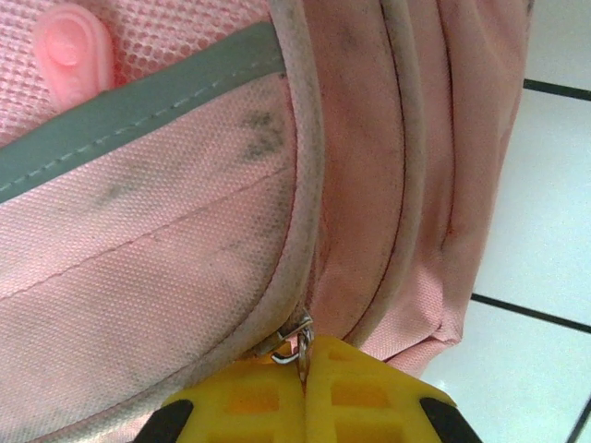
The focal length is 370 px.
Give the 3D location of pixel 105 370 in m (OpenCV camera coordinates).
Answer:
(-0.038, 0.029, 0.073)

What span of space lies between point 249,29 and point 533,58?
143mm

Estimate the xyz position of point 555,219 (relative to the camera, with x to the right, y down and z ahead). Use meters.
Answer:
(0.119, -0.003, 0.165)

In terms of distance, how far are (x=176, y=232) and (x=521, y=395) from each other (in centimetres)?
20.2

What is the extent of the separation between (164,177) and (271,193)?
21mm

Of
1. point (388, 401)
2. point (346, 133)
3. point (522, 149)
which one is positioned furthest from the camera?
point (522, 149)

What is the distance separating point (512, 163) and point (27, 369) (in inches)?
7.35

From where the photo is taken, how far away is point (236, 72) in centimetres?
6.9

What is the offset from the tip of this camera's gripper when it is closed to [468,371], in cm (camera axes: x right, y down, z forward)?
(8.9, 4.3, 9.7)

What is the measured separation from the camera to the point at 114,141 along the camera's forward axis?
0.069m

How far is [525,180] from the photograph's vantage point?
164mm

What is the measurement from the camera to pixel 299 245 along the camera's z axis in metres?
0.073

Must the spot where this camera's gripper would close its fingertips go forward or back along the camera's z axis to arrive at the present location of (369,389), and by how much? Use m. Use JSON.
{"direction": "back", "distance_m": 0.024}

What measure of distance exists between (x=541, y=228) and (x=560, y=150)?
3.5 centimetres

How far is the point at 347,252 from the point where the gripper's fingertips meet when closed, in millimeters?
34

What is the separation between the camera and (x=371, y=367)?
7.4cm

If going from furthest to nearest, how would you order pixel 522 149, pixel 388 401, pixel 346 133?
pixel 522 149, pixel 346 133, pixel 388 401

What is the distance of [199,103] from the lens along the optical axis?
69 millimetres

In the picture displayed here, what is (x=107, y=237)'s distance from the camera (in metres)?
0.071

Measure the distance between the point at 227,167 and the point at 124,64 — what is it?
0.090 feet

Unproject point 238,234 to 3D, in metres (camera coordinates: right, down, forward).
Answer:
(-0.011, 0.002, 0.073)

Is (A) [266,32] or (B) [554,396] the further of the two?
(B) [554,396]

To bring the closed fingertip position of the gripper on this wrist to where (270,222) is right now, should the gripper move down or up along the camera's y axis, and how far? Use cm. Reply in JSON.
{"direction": "up", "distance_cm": 3.5}

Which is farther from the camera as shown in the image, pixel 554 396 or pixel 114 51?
pixel 554 396

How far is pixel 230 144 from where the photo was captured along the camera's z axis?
0.070 metres

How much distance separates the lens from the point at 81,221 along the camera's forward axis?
71mm

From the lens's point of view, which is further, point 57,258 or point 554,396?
point 554,396
